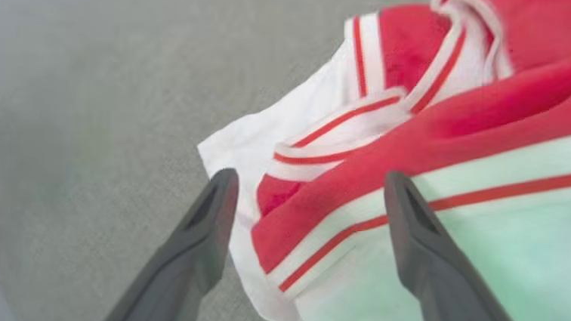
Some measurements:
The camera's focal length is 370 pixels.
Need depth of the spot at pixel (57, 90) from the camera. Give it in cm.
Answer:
29.2
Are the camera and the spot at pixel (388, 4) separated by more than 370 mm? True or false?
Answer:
false
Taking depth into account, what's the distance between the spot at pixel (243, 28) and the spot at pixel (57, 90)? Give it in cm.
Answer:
15.5
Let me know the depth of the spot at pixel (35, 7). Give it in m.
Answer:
0.352
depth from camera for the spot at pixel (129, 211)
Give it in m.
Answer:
0.234
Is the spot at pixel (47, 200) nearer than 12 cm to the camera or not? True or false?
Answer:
false
